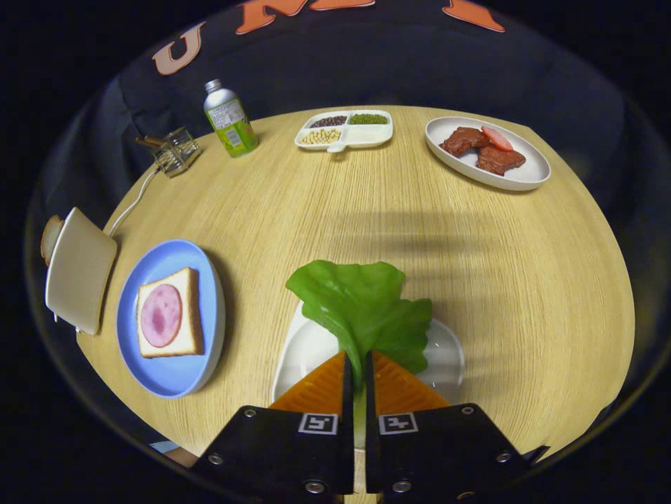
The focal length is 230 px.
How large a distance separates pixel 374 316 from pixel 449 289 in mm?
81

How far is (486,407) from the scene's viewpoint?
11.5 centimetres

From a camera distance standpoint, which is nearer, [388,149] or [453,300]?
[453,300]

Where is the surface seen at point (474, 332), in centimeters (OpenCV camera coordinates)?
(11.5, 7.7, 15.6)

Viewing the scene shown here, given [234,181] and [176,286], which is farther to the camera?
[234,181]

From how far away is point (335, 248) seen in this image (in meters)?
0.225

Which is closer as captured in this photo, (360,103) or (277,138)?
(277,138)

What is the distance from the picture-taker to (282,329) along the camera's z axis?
0.190 m

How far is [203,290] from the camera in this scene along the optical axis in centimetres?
21.1

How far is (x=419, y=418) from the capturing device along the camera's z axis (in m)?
0.058

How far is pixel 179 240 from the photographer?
22.6 cm

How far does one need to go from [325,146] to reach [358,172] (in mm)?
79

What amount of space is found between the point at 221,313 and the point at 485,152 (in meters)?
0.381

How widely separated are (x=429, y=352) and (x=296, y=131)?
1.535 ft

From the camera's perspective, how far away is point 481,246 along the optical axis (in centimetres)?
19.5

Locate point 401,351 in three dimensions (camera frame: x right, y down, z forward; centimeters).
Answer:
(4.4, 7.9, 14.0)

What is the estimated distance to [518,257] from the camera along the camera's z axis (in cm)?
18.0
